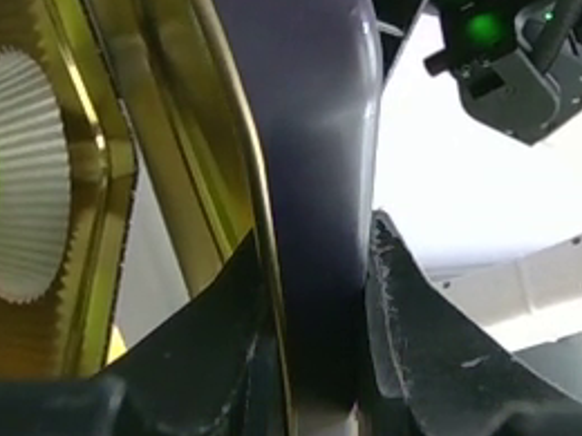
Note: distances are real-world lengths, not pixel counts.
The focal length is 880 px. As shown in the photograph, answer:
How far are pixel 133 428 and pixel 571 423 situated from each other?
0.020 metres

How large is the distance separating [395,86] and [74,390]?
0.864m

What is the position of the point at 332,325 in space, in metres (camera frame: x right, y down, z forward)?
(0.005, 0.013, 0.108)

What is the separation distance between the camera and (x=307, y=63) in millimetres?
86

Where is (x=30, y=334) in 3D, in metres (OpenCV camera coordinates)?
(-0.078, 0.034, 0.270)

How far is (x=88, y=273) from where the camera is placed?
0.291 m

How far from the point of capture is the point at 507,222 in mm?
1010

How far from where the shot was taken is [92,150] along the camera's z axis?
305 mm

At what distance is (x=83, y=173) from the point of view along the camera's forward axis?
1.002 feet

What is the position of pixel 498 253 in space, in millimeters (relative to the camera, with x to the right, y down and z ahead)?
(247, 41, 1047)

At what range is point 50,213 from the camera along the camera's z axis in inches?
11.54

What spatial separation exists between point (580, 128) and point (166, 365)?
0.394 meters

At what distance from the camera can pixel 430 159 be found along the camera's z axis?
37.37 inches

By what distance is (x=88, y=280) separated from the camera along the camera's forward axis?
0.290m

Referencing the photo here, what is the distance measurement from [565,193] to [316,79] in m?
0.944

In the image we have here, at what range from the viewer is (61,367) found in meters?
0.266

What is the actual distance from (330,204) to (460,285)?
1.875ft
